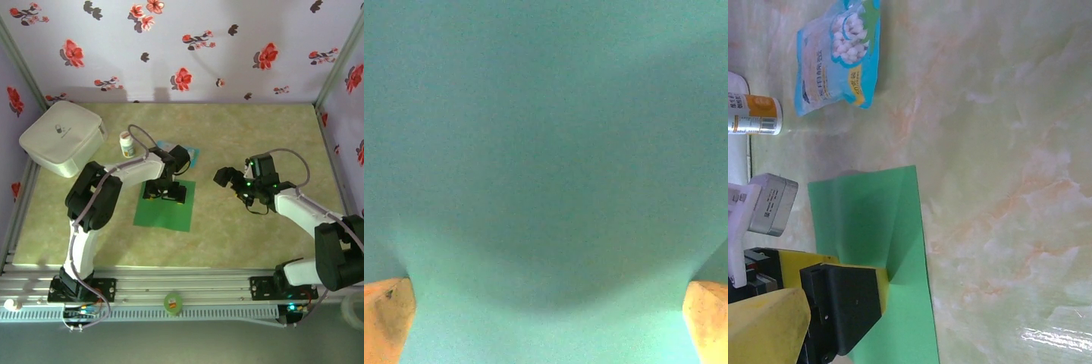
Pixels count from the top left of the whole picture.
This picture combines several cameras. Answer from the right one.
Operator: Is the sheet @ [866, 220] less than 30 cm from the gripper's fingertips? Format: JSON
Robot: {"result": true}
